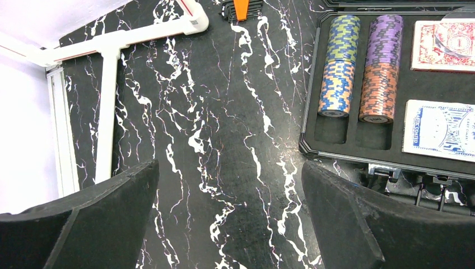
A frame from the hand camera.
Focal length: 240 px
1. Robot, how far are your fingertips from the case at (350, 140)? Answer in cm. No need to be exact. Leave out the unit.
22
